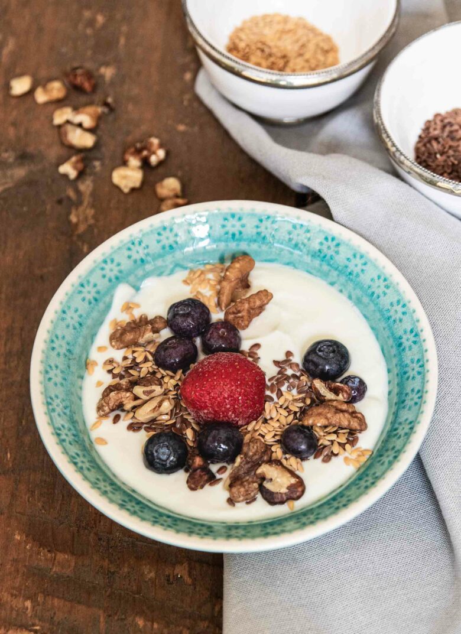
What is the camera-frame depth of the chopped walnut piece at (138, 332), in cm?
47.0
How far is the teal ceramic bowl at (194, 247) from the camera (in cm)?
46.4
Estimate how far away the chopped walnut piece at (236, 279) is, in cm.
48.4
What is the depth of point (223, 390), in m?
0.442
